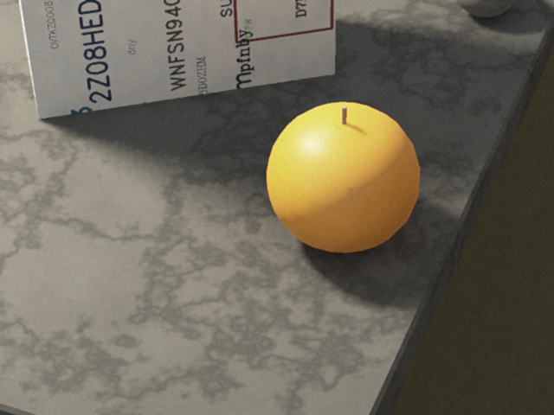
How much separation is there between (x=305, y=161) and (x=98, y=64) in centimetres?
16.1

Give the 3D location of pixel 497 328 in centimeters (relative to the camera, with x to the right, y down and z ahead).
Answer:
(24.0, 13.1, 171.4)

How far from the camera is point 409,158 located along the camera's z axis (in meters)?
0.75

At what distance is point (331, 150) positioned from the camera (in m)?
0.73

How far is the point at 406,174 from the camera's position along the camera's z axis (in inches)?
29.26

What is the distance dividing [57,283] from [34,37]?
139 mm

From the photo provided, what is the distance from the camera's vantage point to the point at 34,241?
78.7 cm

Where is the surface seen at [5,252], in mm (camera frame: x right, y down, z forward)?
(-135, 22, 782)

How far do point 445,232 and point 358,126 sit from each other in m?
0.08

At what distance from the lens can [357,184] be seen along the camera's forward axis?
730 mm

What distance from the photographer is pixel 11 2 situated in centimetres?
94.0

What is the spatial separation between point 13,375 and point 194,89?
21.7 centimetres

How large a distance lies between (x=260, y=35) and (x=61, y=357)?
22.3 centimetres

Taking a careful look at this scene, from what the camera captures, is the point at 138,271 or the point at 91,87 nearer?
the point at 138,271

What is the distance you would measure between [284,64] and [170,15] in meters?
0.07

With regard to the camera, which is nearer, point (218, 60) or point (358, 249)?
point (358, 249)

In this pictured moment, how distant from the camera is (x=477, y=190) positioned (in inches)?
31.98

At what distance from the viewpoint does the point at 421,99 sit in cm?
86.4

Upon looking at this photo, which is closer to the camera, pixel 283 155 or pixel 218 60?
pixel 283 155

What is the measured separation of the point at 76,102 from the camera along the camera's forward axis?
33.66 inches

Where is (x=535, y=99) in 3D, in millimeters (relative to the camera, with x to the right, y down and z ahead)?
(328, -137, 2004)
